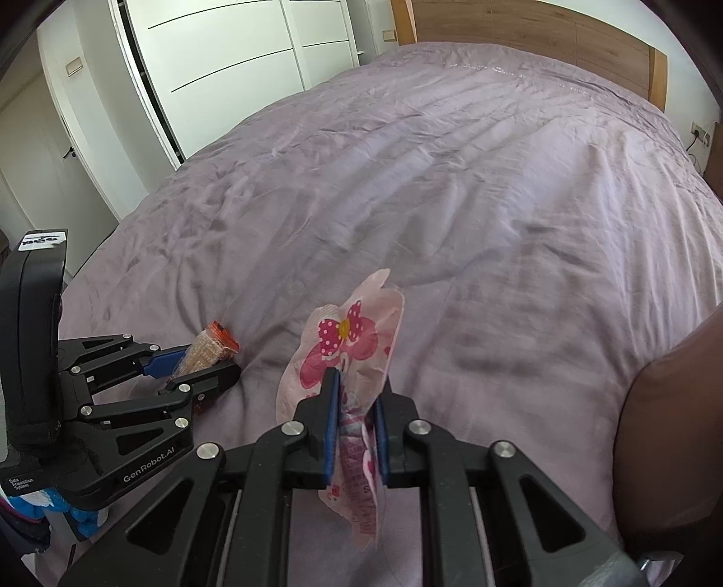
Check the photo: how much farther is the spot at pixel [495, 112] than the packet at pixel [206, 350], in mm? Don't use digits. One hundred eighty-one millimetres.
Going by depth from the camera, is the pink cartoon-shaped snack pouch at pixel [348, 347] the nearer one relative to the spot at pixel [585, 269]? Yes.
Which is closest to the camera between the spot at pixel [350, 93] and the spot at pixel [546, 309]? The spot at pixel [546, 309].
how far the packet at pixel [206, 350] from the pink cartoon-shaped snack pouch at pixel [348, 347]
In mm, please. Don't use digits. One hundred four millimetres.
